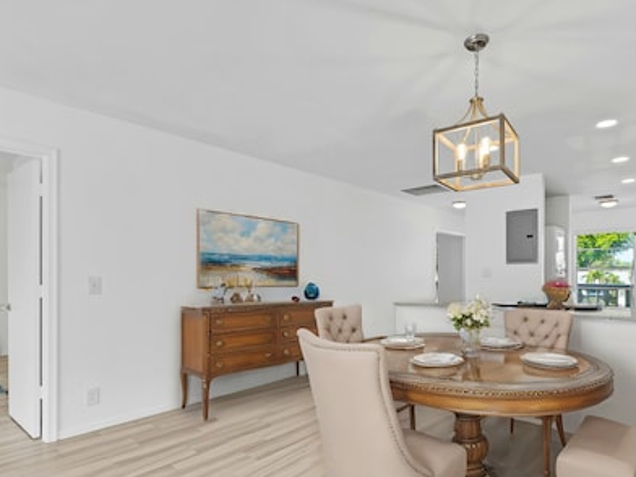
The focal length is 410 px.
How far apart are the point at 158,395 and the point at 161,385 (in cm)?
8

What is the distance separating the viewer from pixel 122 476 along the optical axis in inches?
100

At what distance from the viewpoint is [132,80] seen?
2.90 metres

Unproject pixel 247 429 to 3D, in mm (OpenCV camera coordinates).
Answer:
(-539, 1512, 3210)

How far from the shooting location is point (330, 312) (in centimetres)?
319

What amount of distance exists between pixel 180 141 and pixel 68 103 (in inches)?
35.0

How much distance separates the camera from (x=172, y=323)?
3833 mm

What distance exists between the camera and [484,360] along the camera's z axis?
80.3 inches

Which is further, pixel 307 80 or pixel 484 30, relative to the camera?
pixel 307 80

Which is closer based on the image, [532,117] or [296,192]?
[532,117]

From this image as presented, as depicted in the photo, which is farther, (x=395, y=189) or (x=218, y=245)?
(x=395, y=189)

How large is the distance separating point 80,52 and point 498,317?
11.7ft

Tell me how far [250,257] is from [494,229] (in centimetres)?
302

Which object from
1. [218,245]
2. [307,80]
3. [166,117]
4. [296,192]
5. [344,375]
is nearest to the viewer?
[344,375]

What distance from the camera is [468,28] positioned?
2.07 meters

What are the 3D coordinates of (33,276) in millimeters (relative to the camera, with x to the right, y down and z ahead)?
(-2101, 306, 3322)

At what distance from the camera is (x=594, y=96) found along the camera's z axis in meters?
2.73

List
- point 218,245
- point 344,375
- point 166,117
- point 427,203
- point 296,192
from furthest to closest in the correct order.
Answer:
point 427,203, point 296,192, point 218,245, point 166,117, point 344,375

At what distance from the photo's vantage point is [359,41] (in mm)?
2270

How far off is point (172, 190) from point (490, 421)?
3.42m

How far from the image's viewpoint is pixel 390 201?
6272mm

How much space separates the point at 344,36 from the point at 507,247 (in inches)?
144

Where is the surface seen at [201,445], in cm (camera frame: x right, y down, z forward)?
(-81, 149, 295)
